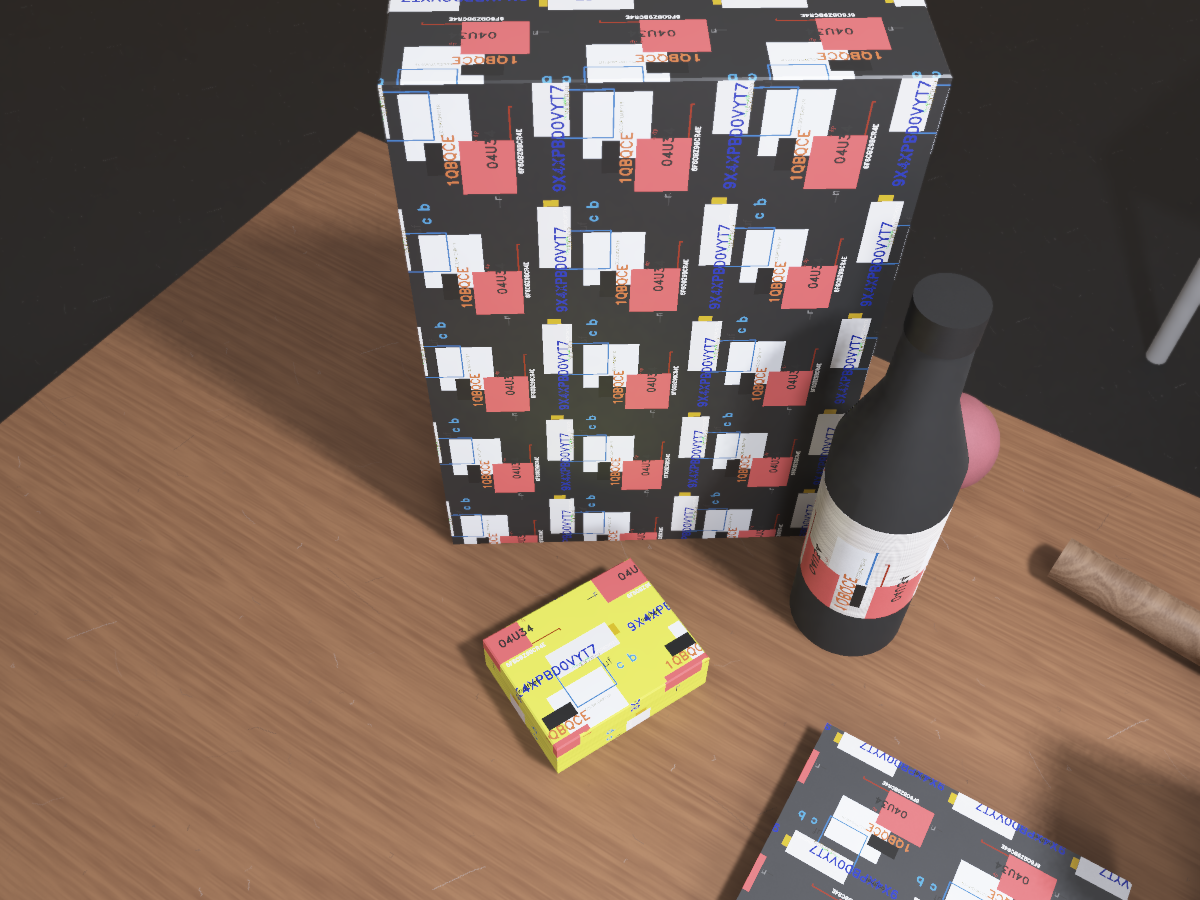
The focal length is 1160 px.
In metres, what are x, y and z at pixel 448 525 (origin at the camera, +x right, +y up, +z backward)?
(-0.085, -0.043, -0.655)

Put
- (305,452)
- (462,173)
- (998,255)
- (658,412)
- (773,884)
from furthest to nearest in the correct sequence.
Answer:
(998,255)
(305,452)
(658,412)
(773,884)
(462,173)

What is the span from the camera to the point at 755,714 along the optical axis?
23.11 inches

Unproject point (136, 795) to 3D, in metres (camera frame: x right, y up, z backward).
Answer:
(-0.222, -0.166, -0.558)

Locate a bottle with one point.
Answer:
(891, 477)

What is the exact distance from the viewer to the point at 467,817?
553 millimetres

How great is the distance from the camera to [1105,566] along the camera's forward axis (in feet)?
2.011

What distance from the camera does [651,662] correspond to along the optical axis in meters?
0.573

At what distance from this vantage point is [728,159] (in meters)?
0.443

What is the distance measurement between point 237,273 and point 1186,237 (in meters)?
1.561

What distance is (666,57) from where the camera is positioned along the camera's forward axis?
1.385 ft

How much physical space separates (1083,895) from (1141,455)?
1157 millimetres

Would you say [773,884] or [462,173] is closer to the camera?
[462,173]

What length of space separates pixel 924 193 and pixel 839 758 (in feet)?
4.851

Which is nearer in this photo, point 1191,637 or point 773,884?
point 773,884

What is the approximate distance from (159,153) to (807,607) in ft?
5.415

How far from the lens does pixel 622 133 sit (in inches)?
17.00

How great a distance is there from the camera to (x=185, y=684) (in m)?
0.594
